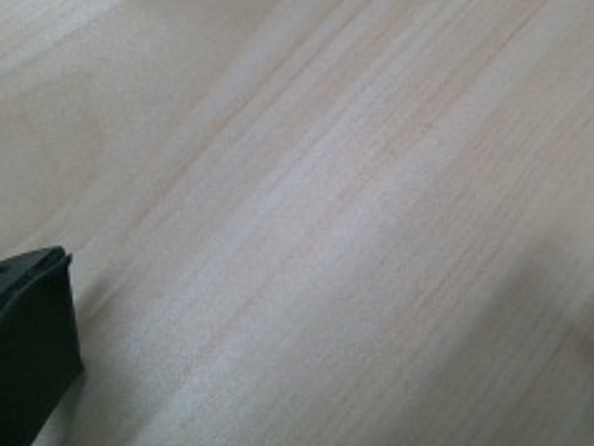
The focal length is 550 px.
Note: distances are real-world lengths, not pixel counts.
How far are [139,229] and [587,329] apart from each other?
0.086 metres

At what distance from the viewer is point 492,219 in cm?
10.8

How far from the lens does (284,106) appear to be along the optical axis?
0.116 meters

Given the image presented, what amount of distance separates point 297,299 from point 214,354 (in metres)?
0.018

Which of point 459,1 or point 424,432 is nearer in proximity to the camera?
point 424,432

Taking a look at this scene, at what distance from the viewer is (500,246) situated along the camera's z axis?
106mm

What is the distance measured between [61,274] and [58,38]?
67mm

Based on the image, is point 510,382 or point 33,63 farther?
point 33,63

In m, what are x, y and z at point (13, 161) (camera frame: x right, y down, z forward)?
(-0.058, -0.012, 0.109)

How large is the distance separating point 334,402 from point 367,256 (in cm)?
2.7

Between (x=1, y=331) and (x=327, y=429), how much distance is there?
0.054m

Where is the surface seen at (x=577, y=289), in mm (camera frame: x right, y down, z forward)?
(53, 13, 103)

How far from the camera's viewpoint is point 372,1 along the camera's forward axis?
0.419 ft

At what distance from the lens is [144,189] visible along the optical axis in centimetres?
10.8

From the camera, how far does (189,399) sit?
0.093 metres

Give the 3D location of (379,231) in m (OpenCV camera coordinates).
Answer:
(0.016, 0.002, 0.106)

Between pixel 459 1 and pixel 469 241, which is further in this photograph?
pixel 459 1

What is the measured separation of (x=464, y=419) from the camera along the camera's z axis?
0.094 m

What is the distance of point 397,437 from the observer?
0.092 meters

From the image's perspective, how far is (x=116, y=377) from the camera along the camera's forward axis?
0.309 feet

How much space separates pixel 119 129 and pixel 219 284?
0.131ft
